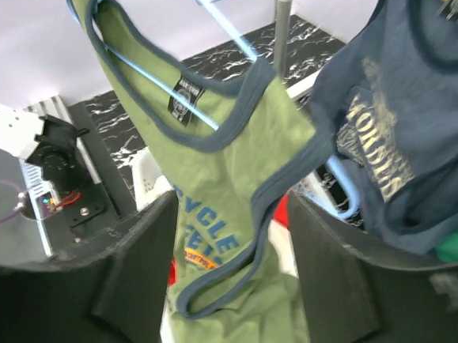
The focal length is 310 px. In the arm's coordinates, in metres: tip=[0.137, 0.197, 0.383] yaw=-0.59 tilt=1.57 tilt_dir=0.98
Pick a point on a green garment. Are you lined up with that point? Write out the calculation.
Green garment: pixel (231, 173)
Going straight down, the gripper lands at: (246, 318)
Gap right in the picture ≈ -0.006 m
Gap up in the picture ≈ 0.090 m
Picture right, in the arm's axes = (cos(yaw), sin(yaw)) = (cos(-0.59), sin(-0.59)) = (0.831, -0.556)
Picture up, in the arm's axes = (-sin(yaw), cos(yaw)) = (0.556, 0.831)
Move = gap right × picture right + gap up × picture up = -0.006 × (0.831, -0.556) + 0.090 × (0.556, 0.831) = (0.045, 0.078) m
New position = tip + move = (0.137, 0.197) + (0.045, 0.078) = (0.182, 0.275) m
Length of the move = √(0.045² + 0.078²) = 0.090 m
Lined up (within 0.02 m)? 0.090 ≥ 0.02, so no
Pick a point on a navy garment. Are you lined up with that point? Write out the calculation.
Navy garment: pixel (399, 93)
Going straight down, the gripper lands at: (246, 318)
Gap right in the picture ≈ 0.231 m
Gap up in the picture ≈ 0.271 m
Picture right, in the arm's axes = (cos(yaw), sin(yaw)) = (cos(-0.59), sin(-0.59)) = (0.831, -0.556)
Picture up, in the arm's axes = (-sin(yaw), cos(yaw)) = (0.556, 0.831)
Move = gap right × picture right + gap up × picture up = 0.231 × (0.831, -0.556) + 0.271 × (0.556, 0.831) = (0.343, 0.097) m
New position = tip + move = (0.137, 0.197) + (0.343, 0.097) = (0.480, 0.294) m
Length of the move = √(0.343² + 0.097²) = 0.356 m
Lined up (within 0.02 m)? 0.356 ≥ 0.02, so no
